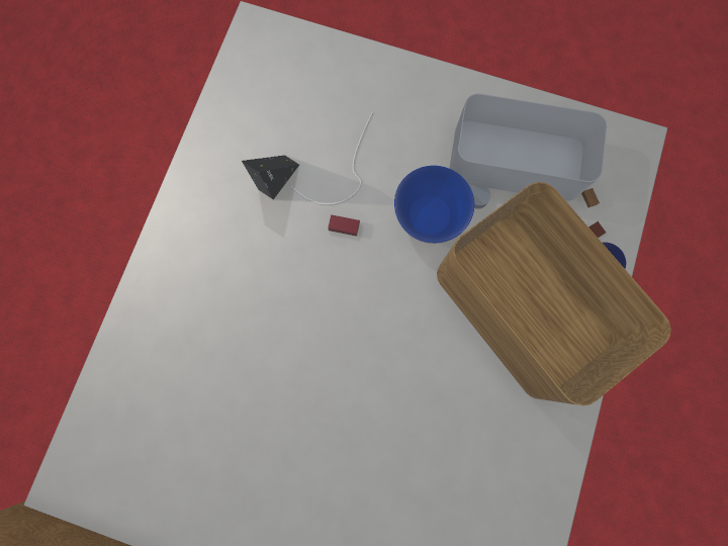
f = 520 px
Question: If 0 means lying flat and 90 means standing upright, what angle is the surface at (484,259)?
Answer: 0 deg

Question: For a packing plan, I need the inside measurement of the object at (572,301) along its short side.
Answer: 22.5 centimetres

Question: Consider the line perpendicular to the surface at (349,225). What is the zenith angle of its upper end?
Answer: 1 deg

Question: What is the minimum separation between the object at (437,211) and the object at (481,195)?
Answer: 2.5 centimetres

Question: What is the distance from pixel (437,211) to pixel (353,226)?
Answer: 19.3 centimetres

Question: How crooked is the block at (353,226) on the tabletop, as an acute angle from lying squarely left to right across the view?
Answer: 12 deg

